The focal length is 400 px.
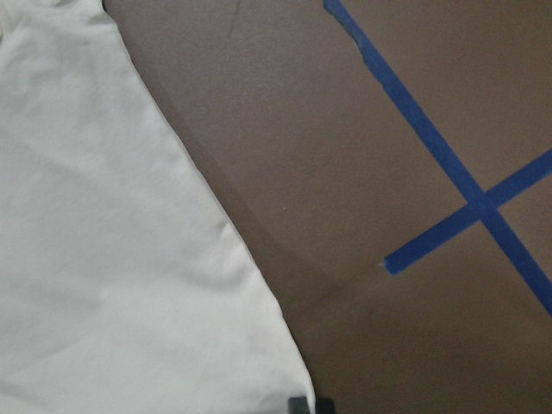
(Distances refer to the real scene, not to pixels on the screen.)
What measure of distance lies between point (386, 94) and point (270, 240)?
103 millimetres

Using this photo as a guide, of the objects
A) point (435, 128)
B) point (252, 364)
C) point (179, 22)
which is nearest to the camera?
point (252, 364)

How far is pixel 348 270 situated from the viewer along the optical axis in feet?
0.690

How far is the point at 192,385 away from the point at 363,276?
0.339 ft

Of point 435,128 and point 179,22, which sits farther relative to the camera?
point 179,22

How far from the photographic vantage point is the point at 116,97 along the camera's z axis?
23.6cm

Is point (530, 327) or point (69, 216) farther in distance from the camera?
point (69, 216)

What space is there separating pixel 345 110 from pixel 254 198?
0.230ft

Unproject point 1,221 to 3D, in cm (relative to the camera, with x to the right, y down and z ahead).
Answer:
(-16.0, 0.9, 23.1)

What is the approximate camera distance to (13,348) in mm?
221

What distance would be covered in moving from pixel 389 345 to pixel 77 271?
172 mm

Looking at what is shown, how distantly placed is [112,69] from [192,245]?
4.69 inches

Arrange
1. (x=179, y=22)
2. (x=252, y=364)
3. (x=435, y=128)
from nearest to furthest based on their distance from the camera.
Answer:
(x=252, y=364) → (x=435, y=128) → (x=179, y=22)

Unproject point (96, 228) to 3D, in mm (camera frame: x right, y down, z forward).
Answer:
(-101, 13, 223)

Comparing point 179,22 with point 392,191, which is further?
point 179,22

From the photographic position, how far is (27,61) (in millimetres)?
245

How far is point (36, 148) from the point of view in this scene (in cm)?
23.5

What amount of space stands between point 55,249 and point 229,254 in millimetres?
101

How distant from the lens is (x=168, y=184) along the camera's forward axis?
0.221 meters

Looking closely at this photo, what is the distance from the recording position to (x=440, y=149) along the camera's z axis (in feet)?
0.701

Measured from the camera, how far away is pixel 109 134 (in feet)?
0.761

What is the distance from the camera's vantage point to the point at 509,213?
8.08 inches

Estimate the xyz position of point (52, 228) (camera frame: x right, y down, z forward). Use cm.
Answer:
(-12.8, 1.3, 22.7)
